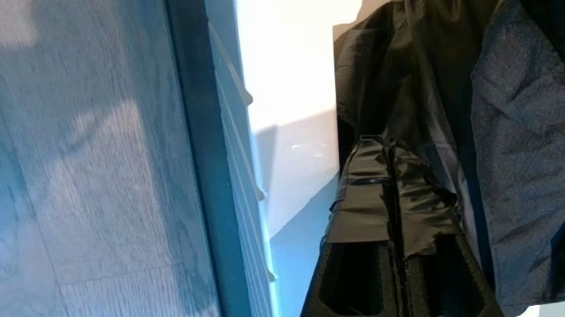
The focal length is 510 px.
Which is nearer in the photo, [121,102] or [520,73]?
[520,73]

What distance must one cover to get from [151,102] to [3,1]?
5.60 inches

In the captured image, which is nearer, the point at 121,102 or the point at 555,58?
the point at 555,58

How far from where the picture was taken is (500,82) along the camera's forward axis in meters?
0.165

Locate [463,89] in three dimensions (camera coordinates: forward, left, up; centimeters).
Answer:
(17.6, -6.4, 2.5)

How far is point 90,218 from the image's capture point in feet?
1.754

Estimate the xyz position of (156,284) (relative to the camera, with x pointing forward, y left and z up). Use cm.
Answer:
(57.3, 13.9, -14.1)

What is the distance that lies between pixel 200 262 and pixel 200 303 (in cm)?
5.4

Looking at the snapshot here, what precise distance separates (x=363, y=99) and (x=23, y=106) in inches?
15.38

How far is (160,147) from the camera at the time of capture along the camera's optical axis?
0.523 m

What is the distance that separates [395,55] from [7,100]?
0.408 meters

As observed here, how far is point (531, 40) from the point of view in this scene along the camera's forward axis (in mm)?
165

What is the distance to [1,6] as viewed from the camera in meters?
0.459

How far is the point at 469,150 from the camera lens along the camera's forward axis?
0.176 metres

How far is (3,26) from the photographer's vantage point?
18.28 inches

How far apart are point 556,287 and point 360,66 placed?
125 millimetres

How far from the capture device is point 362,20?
0.219 metres

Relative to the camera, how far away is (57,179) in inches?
20.33

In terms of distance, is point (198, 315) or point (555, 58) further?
point (198, 315)

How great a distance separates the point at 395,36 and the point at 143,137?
14.30 inches

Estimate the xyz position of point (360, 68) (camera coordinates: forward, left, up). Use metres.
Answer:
(0.207, -0.032, 0.036)
